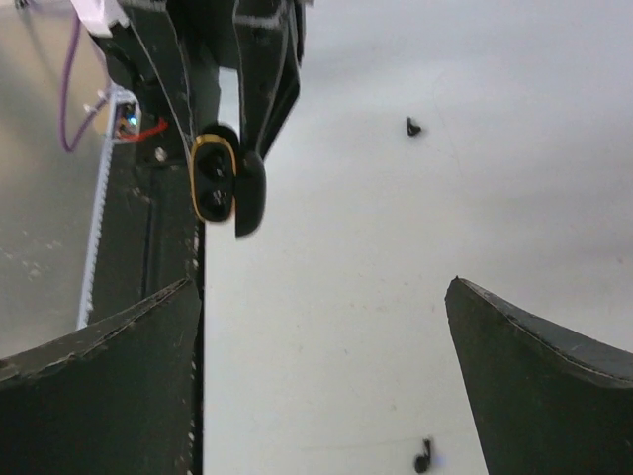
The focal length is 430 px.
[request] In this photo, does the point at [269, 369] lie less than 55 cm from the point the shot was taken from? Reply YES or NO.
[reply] YES
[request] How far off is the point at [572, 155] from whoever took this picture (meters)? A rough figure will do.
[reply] 0.51 m
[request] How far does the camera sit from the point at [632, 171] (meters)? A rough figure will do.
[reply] 0.50 m
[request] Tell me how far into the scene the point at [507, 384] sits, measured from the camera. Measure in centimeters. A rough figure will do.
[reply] 10 cm
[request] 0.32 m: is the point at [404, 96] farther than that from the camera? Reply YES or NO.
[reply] YES
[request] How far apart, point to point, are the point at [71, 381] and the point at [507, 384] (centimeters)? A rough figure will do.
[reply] 9 cm
